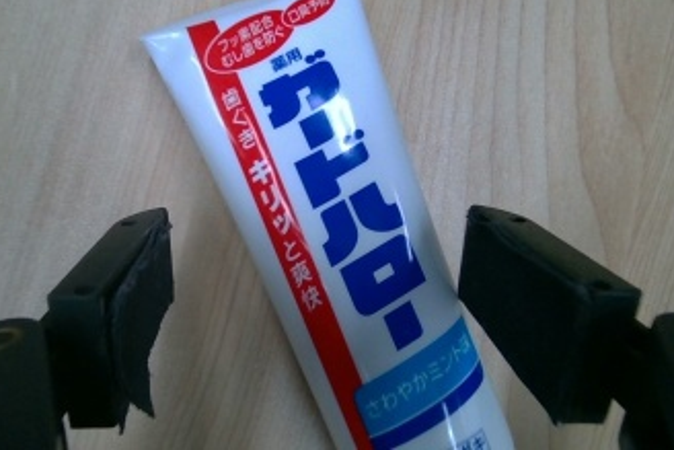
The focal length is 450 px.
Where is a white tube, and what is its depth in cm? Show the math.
Position in the image: (327, 212)
Opposite edges: (257, 263), (427, 206)
Apparent size = √((427 − 257)² + (263 − 206)²) = 179 px
Real size ≈ 4.3 cm
Distance from the camera = focal length × real size / apparent size = 450 × 4.3 / 179 = 10.8 cm
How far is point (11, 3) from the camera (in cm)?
12.1
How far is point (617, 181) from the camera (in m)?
0.144
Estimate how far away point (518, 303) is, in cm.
7.8
